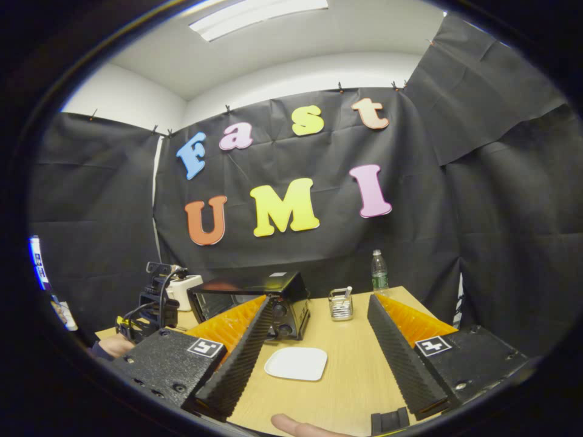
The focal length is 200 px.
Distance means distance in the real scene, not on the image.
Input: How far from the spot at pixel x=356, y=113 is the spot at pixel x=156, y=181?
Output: 155.8 cm
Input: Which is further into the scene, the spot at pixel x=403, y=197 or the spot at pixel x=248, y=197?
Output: the spot at pixel x=248, y=197
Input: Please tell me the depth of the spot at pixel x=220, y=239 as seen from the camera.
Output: 108.4 cm
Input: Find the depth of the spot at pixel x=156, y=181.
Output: 125.0 cm
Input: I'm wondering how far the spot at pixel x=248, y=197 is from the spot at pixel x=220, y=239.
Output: 32.0 cm
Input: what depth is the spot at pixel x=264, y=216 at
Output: 105.5 cm
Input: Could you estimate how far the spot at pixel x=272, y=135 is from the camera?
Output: 114.1 cm
